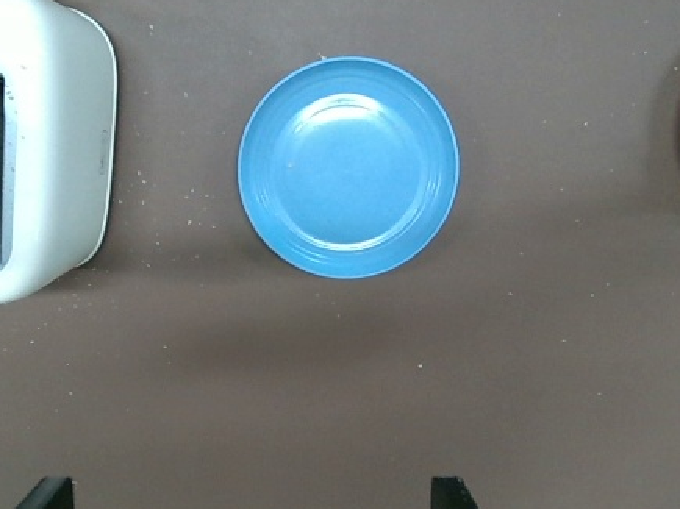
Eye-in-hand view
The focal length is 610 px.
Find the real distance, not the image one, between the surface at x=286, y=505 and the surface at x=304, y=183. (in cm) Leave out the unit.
34.3
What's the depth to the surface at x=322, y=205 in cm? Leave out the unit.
57.0
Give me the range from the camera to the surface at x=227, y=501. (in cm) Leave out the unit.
63.2
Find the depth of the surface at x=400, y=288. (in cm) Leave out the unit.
60.1
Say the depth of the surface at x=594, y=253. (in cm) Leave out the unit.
61.3
